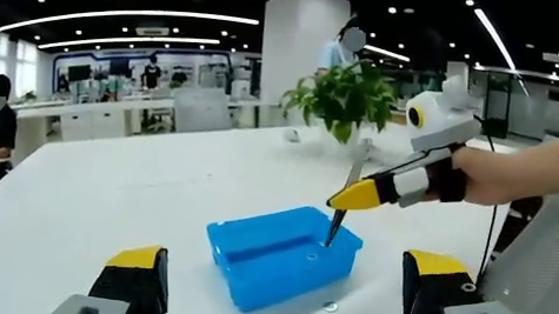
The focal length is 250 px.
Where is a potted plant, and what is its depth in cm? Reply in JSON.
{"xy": [348, 97], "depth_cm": 73.3}
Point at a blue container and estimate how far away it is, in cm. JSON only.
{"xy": [272, 258], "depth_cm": 31.0}
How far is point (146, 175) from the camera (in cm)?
55.7
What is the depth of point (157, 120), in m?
4.040
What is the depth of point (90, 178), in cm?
48.5
